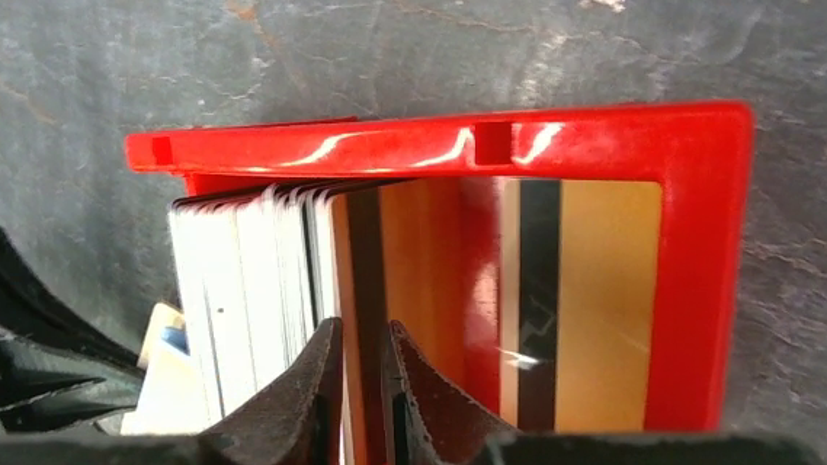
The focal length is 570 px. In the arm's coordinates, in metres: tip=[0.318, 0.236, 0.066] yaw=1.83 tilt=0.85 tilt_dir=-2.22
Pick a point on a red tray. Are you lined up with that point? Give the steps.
Red tray: pixel (692, 148)
Where the gripper would land, going straight down: (423, 297)
Gap right in the picture ≈ 0.073 m
Gap up in the picture ≈ 0.049 m
Picture right, in the arm's axes = (cos(yaw), sin(yaw)) = (cos(1.83), sin(1.83)) = (-0.256, 0.967)
Picture up, in the arm's axes = (-sin(yaw), cos(yaw)) = (-0.967, -0.256)
Move = gap right × picture right + gap up × picture up = 0.073 × (-0.256, 0.967) + 0.049 × (-0.967, -0.256) = (-0.066, 0.058) m
Goal = tip + move = (0.318, 0.236) + (-0.066, 0.058) = (0.252, 0.294) m
Length of the move = √((-0.066)² + 0.058²) = 0.088 m
Lined up (within 0.02 m)? 0.088 ≥ 0.02, so no
